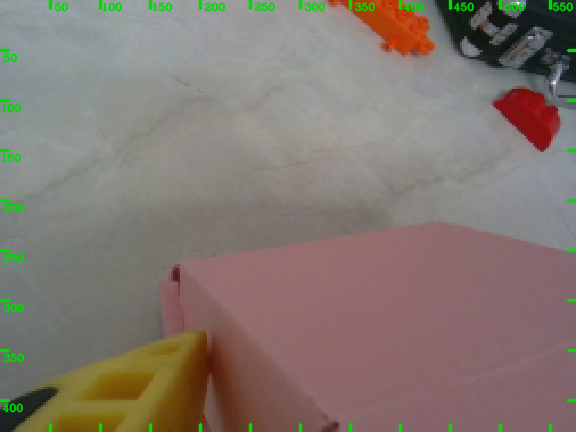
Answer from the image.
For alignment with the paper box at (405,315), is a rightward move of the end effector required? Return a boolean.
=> True
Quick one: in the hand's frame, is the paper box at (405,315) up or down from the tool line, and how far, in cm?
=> 1.4 up
